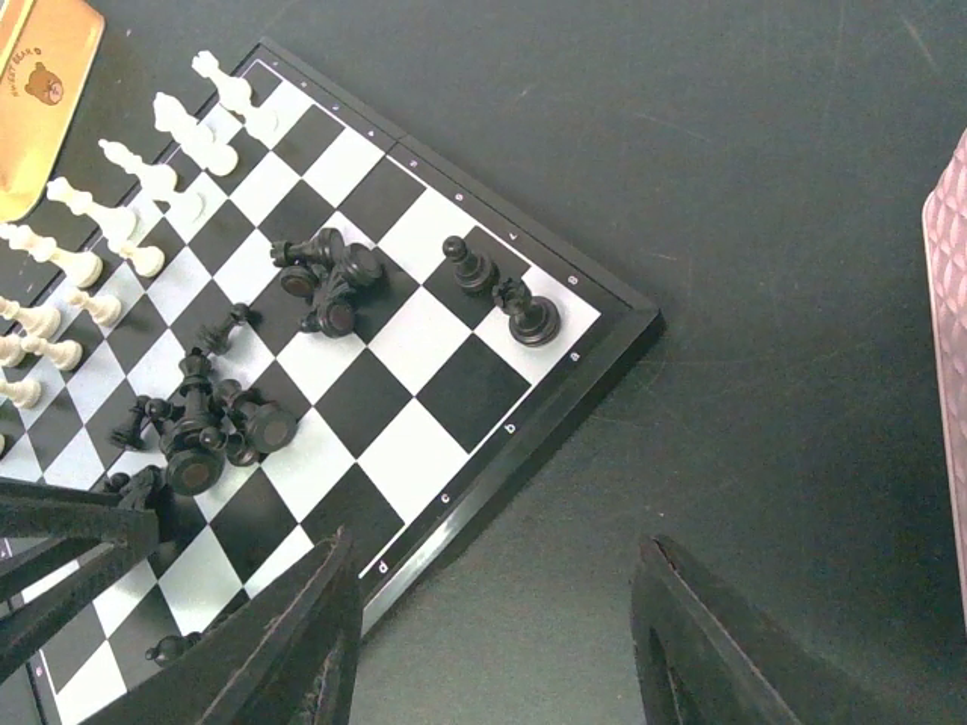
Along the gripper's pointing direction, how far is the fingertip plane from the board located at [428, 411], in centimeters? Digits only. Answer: 10.9
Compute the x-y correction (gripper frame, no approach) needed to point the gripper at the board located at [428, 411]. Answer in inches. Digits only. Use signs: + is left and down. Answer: (0.9, 1.4)
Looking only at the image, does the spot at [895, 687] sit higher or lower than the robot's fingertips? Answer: lower
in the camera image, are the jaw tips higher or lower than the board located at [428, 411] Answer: lower
